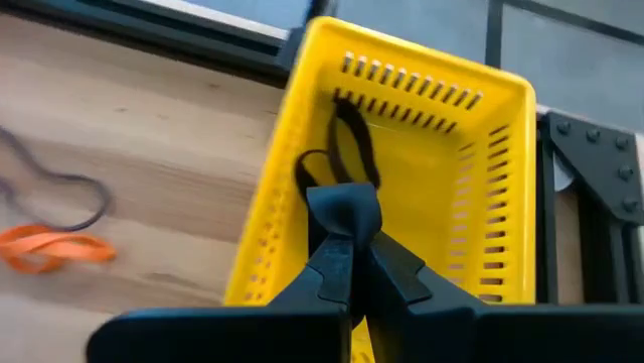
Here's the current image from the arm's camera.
Is the spot at pixel (85, 141) set back farther from the camera than the spot at pixel (24, 339)?
yep

the depth at the yellow basket at (483, 132) (m)?
0.181 m

From the camera, how far is the spot at pixel (87, 213) (m)?
0.162 m

What's the distance to the spot at pixel (206, 293) from the camera position (m)?
0.160 m

